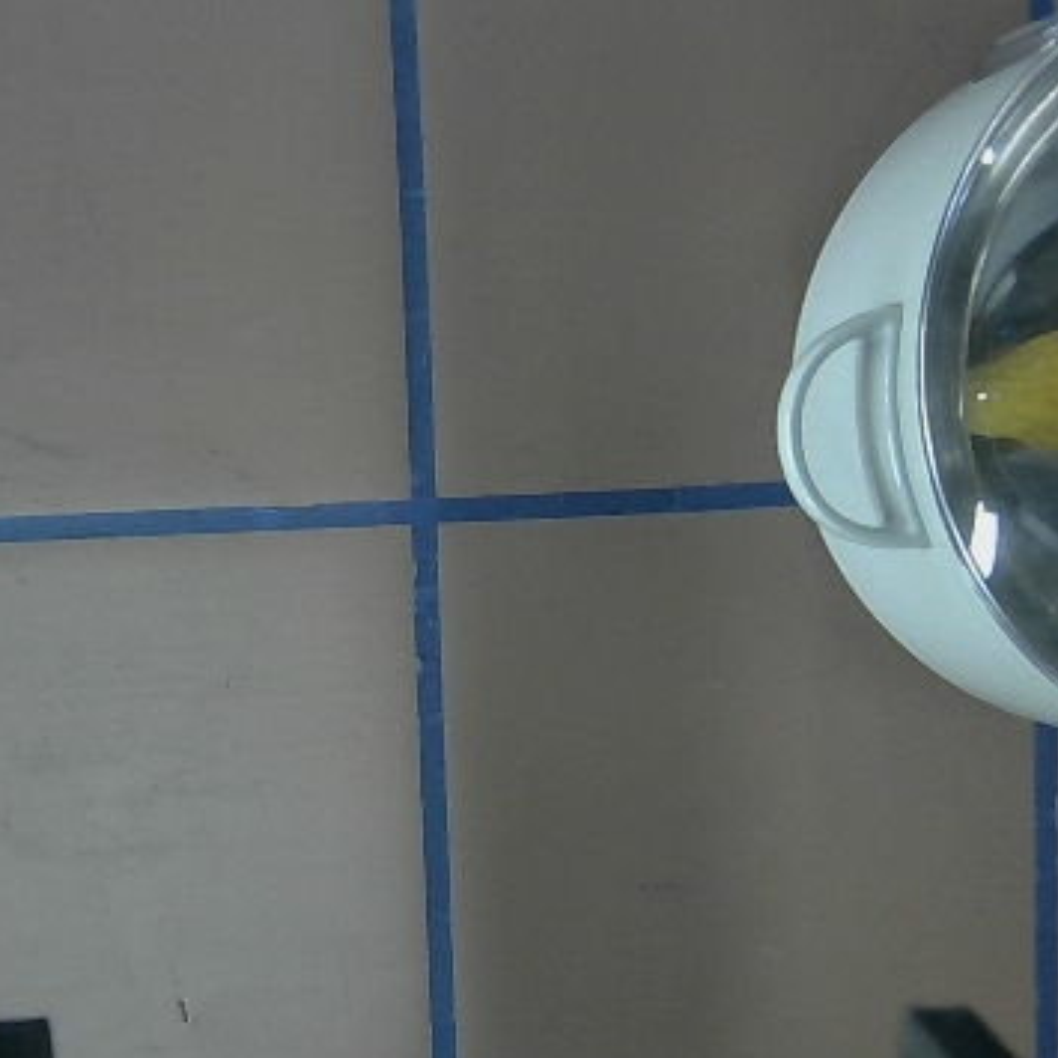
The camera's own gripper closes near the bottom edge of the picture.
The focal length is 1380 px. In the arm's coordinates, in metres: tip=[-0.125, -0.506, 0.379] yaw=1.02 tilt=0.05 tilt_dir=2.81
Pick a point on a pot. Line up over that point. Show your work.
Pot: pixel (865, 400)
Going straight down, the gripper lands at: (401, 646)
Offset right in the picture: about 0.140 m
Offset up in the picture: about 0.089 m
Picture right, in the arm's axes = (cos(yaw), sin(yaw)) = (cos(1.02), sin(1.02)) = (0.523, 0.852)
Picture up, in the arm's axes = (-sin(yaw), cos(yaw)) = (-0.852, 0.523)
Move = offset right * picture right + offset up * picture up = 0.140 * (0.523, 0.852) + 0.089 * (-0.852, 0.523) = (-0.003, 0.166) m
Goal = tip + move = (-0.125, -0.506) + (-0.003, 0.166) = (-0.128, -0.340) m
Distance to move = sqrt((-0.003)^2 + 0.166^2) = 0.166 m
Lined up before the move (within 0.02 m)? 0.166 >= 0.02, so no
